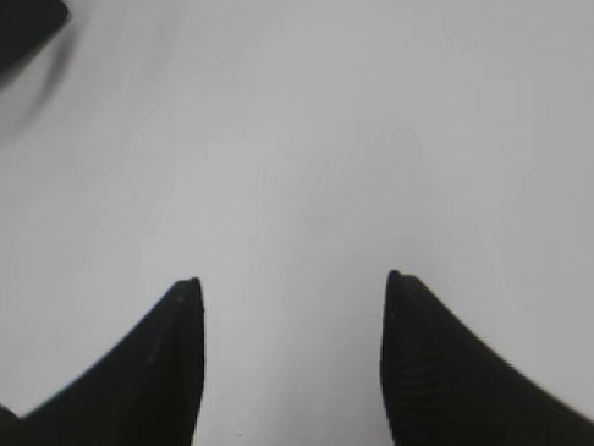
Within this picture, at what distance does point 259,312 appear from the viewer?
0.361 meters

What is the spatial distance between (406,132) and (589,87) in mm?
156

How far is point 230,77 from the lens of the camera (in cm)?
45.8

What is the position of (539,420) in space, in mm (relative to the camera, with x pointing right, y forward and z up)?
(29, 74, -24)

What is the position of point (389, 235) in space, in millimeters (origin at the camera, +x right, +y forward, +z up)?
(60, 391, -8)

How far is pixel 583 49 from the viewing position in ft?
1.599

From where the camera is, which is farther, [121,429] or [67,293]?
[67,293]

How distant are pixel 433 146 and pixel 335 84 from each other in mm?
90

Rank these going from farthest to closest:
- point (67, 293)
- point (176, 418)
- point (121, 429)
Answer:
point (67, 293) → point (176, 418) → point (121, 429)

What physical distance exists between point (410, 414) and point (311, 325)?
10.03 inches

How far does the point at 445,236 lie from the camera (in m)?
0.391

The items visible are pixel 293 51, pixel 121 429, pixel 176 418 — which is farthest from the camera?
pixel 293 51

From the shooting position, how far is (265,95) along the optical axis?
45.0cm

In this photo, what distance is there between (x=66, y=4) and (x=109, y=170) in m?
0.180

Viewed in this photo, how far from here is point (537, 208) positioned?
0.405 metres

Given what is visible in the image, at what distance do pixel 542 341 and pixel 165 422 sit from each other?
0.315 metres

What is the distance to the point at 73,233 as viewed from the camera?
38.4cm

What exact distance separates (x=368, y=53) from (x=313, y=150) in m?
0.111

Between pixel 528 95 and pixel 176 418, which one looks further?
pixel 528 95

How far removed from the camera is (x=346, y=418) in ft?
1.084

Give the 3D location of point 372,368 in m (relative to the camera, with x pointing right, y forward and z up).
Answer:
(0.043, 0.345, -0.082)

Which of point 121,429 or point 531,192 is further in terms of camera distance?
point 531,192

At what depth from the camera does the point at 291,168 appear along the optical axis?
416 mm
